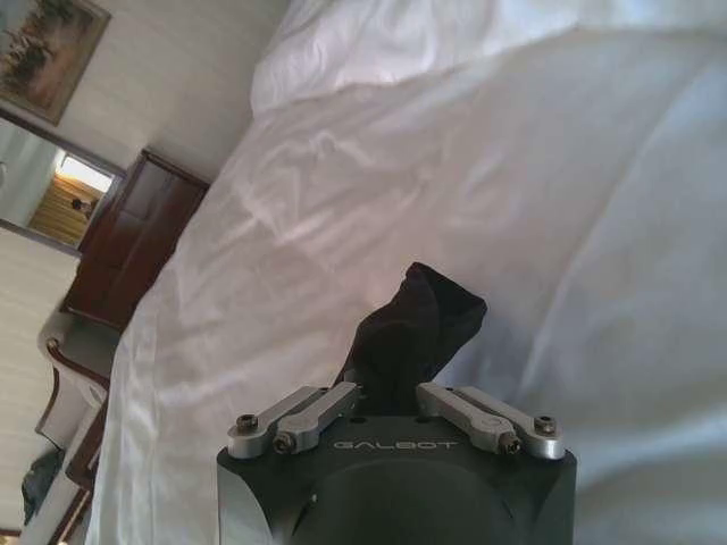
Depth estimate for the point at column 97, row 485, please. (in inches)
37.5 inches
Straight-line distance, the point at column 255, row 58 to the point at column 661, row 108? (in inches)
134.0 inches
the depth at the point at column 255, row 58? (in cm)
317.3 centimeters
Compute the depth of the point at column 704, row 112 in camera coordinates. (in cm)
22.5 centimeters
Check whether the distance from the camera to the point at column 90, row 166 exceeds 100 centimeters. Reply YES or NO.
YES
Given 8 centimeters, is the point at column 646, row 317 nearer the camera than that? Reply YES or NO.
NO
